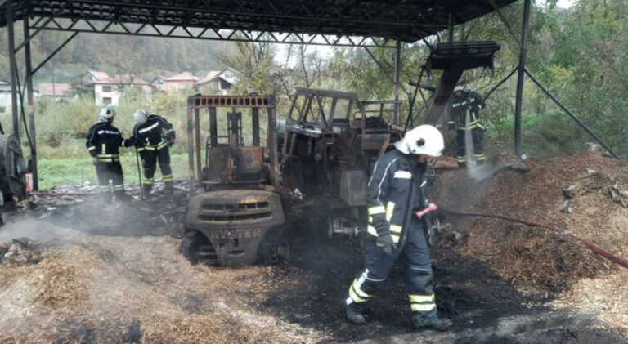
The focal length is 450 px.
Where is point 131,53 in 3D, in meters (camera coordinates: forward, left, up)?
(60.81, 24.78, 16.07)

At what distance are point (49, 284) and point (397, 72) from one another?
12.0 metres

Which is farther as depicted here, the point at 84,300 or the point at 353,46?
the point at 353,46

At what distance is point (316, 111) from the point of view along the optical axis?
9492mm

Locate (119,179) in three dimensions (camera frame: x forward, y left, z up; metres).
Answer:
(9.47, 4.10, -0.16)

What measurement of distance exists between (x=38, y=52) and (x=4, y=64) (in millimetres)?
5406

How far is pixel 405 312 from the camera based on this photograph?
4727 mm

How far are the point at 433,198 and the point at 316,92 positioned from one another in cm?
303

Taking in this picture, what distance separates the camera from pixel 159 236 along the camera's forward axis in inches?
289

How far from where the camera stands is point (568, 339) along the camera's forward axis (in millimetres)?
4117

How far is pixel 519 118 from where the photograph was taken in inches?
367

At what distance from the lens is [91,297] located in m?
4.23

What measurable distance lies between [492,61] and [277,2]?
616 centimetres

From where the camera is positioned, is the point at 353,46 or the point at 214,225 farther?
the point at 353,46

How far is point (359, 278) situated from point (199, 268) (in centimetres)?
233

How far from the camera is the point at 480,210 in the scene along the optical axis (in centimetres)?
757

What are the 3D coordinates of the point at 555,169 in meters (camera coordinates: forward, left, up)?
(7.76, -4.18, 0.04)

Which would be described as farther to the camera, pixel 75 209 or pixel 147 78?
pixel 147 78

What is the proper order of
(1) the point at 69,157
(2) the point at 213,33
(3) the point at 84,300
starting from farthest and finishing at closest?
1. (2) the point at 213,33
2. (1) the point at 69,157
3. (3) the point at 84,300

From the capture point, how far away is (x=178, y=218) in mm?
8414

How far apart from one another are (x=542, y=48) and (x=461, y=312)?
1205cm

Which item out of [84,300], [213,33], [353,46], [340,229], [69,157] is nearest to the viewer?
[84,300]

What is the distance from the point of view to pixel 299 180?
8164mm
